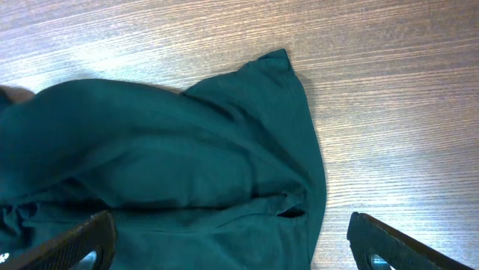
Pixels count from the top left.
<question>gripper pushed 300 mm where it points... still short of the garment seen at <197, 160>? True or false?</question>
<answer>False</answer>
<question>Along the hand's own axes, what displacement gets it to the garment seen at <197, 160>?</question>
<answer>It's 51 mm to the left, 83 mm down and 187 mm forward.</answer>
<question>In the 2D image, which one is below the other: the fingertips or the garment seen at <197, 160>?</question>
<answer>The fingertips appear below the garment seen at <197, 160> in the 2D image.</answer>
